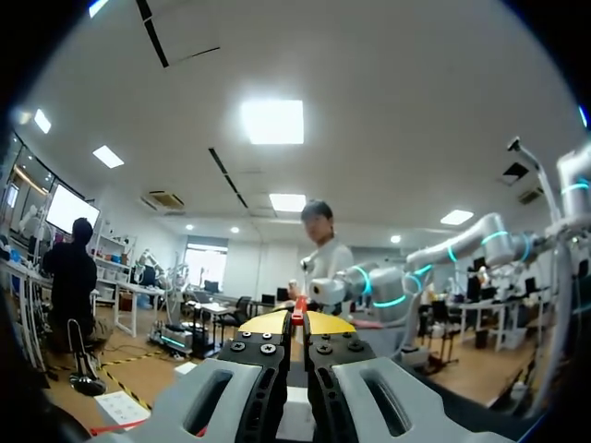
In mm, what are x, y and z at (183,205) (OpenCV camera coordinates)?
(-2539, -500, 3708)

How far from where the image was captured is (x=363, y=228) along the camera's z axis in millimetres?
4259

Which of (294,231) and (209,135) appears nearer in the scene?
(209,135)

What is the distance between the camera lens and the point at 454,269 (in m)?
4.439

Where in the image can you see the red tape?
(297, 313)

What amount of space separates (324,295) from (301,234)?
14.191 feet

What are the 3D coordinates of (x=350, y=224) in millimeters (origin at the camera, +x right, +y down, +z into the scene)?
(1110, -77, 4214)

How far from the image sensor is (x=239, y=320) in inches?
109.68

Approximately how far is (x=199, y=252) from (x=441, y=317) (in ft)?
19.903

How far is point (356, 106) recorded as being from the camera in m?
1.514

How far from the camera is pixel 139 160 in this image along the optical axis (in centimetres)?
214.8

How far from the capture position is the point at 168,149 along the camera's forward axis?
80.56 inches

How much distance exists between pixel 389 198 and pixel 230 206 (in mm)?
2988

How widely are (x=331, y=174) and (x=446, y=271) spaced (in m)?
4.830

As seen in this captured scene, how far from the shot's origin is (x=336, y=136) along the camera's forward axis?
192.5 cm

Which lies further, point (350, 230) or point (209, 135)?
point (350, 230)

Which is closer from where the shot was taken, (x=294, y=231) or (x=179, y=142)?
(x=179, y=142)

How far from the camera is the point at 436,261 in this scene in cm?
69.8
